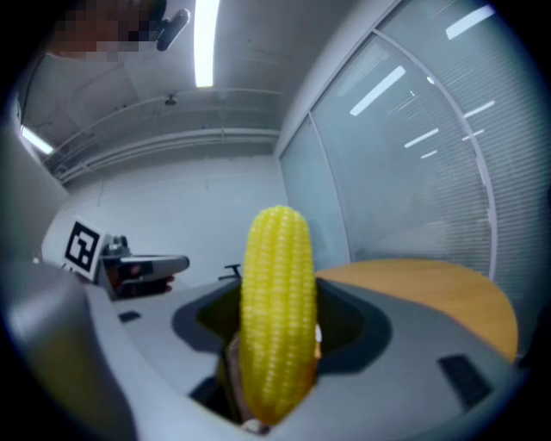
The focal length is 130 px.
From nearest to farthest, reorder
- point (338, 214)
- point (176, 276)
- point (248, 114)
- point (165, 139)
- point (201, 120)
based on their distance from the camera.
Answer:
point (338, 214), point (165, 139), point (176, 276), point (201, 120), point (248, 114)

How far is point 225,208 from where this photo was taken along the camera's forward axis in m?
2.101

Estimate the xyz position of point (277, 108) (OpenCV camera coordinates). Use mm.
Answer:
(7, -1997, 1941)

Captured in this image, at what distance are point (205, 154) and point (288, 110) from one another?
5.445ft

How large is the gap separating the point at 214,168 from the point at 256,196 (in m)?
0.941

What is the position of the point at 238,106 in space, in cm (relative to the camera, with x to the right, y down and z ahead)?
(-68.3, -195.0, 180.0)

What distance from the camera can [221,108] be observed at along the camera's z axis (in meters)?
1.716

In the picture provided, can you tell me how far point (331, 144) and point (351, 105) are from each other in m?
0.401

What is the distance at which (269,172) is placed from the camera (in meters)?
2.404

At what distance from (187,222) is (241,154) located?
1580mm

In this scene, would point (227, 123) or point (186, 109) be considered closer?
point (186, 109)

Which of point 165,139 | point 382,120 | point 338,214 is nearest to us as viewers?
point 382,120

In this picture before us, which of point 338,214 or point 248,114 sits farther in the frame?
point 248,114

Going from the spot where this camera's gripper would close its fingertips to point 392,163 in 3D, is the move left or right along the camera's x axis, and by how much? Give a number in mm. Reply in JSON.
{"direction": "right", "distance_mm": 751}

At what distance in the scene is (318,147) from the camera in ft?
4.197

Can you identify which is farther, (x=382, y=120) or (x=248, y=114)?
(x=248, y=114)

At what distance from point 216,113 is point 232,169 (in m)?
1.271

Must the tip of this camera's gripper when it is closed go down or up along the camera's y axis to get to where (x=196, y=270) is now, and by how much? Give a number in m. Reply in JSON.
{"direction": "down", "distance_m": 0.787}

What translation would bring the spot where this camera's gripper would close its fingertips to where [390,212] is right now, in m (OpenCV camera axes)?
(0.772, -0.093, 0.608)

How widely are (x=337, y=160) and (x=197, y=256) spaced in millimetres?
2314

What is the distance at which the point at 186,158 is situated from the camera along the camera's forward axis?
2.010m

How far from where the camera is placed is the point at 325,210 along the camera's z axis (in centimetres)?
138.7

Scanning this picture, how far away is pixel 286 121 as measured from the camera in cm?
177.5

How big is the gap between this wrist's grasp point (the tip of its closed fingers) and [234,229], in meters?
2.112

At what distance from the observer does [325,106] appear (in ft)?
3.376

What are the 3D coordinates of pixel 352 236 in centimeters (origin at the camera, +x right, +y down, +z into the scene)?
(67.6, 16.4, 106.6)

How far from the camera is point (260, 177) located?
2.342 m
